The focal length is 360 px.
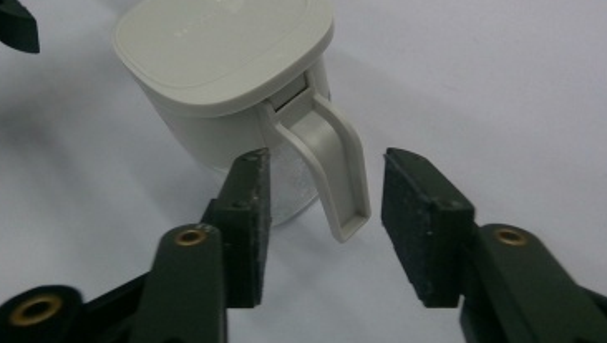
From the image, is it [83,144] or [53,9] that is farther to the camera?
[53,9]

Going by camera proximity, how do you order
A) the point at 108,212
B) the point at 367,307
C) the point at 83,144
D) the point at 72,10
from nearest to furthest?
the point at 367,307 → the point at 108,212 → the point at 83,144 → the point at 72,10

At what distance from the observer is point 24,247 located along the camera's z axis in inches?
9.13

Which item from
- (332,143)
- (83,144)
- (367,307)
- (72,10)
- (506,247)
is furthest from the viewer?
(72,10)

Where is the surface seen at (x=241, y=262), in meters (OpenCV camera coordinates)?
(-0.013, 0.019, 0.075)

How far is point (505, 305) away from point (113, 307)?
6.6 cm

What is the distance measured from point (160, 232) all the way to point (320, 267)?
0.102 m

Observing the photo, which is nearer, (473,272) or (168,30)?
(473,272)

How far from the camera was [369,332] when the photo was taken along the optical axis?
172 mm

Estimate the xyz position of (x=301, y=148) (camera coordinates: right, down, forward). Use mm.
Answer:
(-1, -9, 132)

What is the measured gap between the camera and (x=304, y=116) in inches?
5.46

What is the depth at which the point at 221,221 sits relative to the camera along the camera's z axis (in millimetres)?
74

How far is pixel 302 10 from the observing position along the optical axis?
5.27 inches

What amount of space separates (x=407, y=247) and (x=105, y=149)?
0.253 meters

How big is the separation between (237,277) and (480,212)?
162 mm

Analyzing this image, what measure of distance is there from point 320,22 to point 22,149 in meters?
0.281

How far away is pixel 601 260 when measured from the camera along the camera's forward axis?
0.568ft

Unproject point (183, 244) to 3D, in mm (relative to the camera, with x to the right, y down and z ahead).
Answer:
(-23, 14, 68)

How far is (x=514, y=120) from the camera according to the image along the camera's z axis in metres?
0.224

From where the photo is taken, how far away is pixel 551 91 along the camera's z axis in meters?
0.231

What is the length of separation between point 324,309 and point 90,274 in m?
0.141

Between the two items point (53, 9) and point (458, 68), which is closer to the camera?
point (458, 68)

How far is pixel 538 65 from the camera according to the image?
0.245 m
